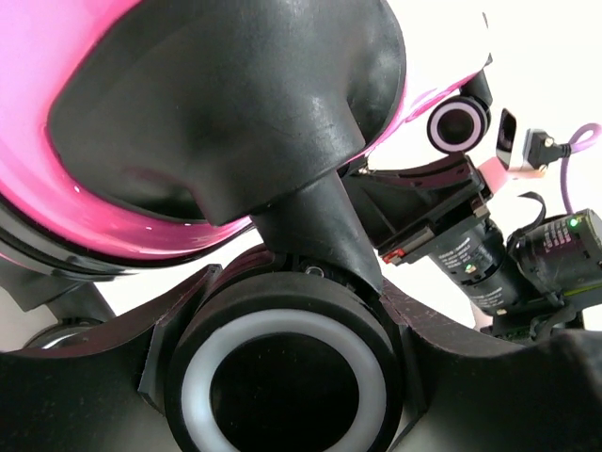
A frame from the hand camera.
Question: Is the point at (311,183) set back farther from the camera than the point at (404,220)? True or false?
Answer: false

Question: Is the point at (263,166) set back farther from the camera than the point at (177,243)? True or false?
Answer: false

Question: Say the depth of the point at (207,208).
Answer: 11.3 cm

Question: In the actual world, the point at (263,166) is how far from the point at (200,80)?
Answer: 2.7 cm

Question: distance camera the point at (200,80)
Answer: 9.5 cm

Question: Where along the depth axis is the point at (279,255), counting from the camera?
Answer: 10.6 cm

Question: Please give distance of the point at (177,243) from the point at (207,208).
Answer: 4.4 cm

